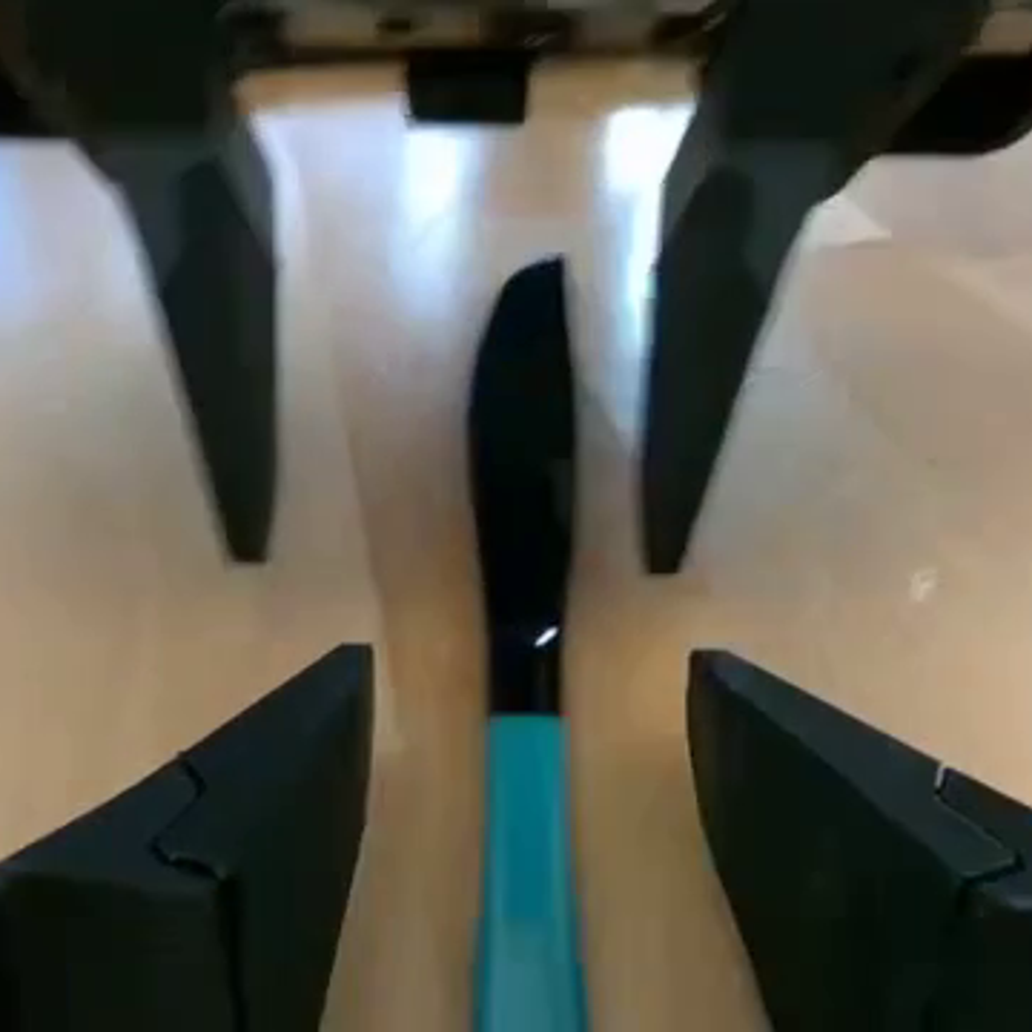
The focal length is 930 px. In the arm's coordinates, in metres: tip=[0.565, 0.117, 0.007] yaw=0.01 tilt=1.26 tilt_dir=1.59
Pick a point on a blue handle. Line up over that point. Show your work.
Blue handle: pixel (520, 861)
Spot straight below the gripper: (526, 697)
Gap right in the image ~ -0.002 m
Gap up in the image ~ -0.022 m
Image right, in the arm's axes = (cos(yaw), sin(yaw)) = (cos(0.01), sin(0.01)) = (1.000, 0.010)
Image up, in the arm's axes = (-sin(yaw), cos(yaw)) = (-0.010, 1.000)
Move = gap right * image right + gap up * image up = -0.002 * (1.000, 0.010) + (-0.022) * (-0.010, 1.000) = (-0.002, -0.022) m
Goal = tip + move = (0.565, 0.117) + (-0.002, -0.022) = (0.563, 0.095) m
Length of the move = sqrt((-0.002)**2 + (-0.022)**2) = 0.022 m
Lined up before moving (within 0.02 m)? 0.022 >= 0.02, so no
